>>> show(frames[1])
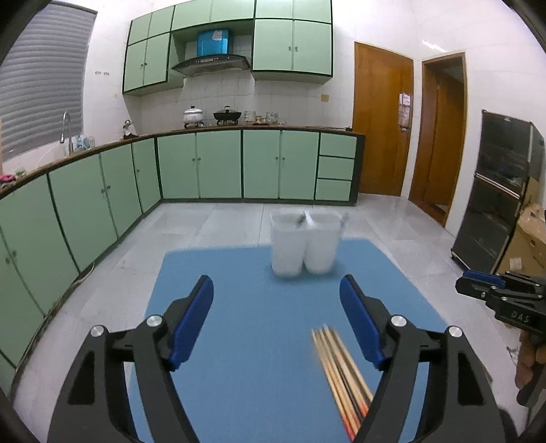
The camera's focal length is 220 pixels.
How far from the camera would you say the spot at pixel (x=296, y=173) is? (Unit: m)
about 2.09 m
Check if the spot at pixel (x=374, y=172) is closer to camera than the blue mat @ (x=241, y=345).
no
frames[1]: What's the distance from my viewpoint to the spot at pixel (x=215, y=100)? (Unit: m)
about 2.23 m
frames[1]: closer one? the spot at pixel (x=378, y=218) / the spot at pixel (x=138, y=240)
the spot at pixel (x=138, y=240)
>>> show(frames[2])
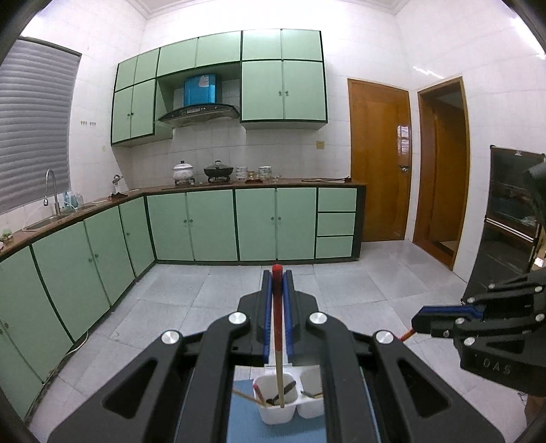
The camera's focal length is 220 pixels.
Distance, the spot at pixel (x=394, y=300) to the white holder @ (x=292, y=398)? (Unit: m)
about 1.49 m
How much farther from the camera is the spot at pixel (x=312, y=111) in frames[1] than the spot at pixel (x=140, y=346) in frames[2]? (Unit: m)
1.32 m
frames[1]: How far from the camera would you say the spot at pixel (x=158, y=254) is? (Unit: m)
about 1.35 m
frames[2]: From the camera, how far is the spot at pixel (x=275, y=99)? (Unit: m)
about 1.74 m
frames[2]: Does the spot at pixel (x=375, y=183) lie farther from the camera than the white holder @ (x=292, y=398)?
yes
